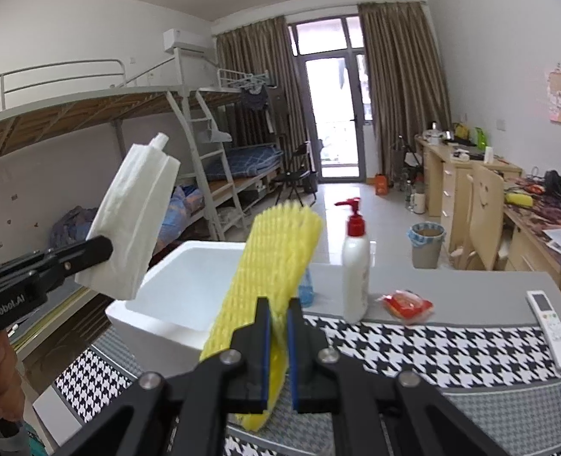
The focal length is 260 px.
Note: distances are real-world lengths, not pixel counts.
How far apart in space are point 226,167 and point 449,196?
1.815m

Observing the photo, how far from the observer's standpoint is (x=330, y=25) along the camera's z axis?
305.2 centimetres

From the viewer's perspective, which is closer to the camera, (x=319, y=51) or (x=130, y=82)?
(x=130, y=82)

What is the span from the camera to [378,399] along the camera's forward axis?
0.205ft

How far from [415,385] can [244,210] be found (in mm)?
3094

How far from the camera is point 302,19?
10.030 ft

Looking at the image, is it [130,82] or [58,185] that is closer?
[58,185]

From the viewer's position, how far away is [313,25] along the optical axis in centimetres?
313.2

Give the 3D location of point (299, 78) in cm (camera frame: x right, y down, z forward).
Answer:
(28.2, -221.6, 345.5)

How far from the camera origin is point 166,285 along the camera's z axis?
325 mm

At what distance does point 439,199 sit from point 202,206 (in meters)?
2.241

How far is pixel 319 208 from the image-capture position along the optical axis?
3.080 metres

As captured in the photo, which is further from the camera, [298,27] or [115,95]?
[298,27]

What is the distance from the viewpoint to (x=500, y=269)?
788 mm

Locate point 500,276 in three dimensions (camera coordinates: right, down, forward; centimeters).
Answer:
(46.5, 9.7, 40.4)

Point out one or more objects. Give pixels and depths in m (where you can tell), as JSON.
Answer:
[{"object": "small red packet", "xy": [406, 304], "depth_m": 0.380}, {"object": "white remote", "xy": [552, 328]}, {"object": "yellow foam net sleeve", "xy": [273, 263]}, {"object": "white pump bottle", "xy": [356, 272], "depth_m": 0.357}, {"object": "white foam box", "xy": [174, 285], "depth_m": 0.339}, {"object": "worktop", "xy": [449, 358], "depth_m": 0.284}]

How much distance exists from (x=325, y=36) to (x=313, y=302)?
4103mm

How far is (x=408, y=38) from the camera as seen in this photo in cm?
260.0
